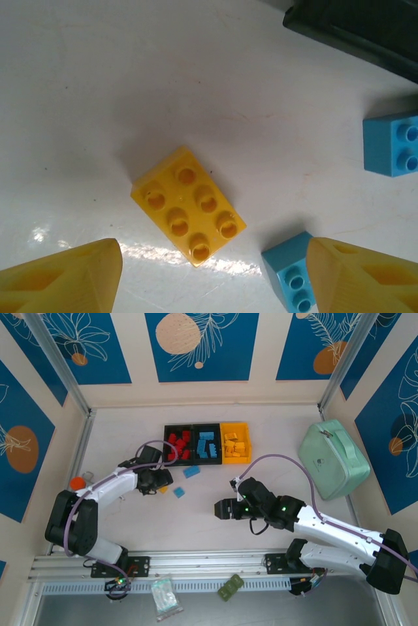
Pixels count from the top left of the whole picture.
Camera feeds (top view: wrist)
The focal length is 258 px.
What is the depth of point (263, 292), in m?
0.16
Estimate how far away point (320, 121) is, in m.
0.14
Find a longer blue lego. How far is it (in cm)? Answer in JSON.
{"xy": [390, 144], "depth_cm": 13.6}
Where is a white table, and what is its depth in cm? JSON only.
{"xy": [98, 78], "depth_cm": 11.5}
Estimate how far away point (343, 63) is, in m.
0.14
